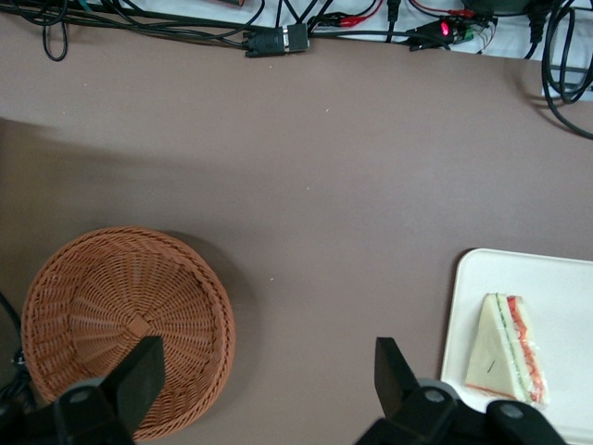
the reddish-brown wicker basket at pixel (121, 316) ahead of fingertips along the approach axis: 336 millimetres
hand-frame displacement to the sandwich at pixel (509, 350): 277 millimetres right, 148 millimetres down, 262 millimetres forward
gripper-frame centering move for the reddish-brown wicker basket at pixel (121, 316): 241 millimetres left, 133 millimetres down
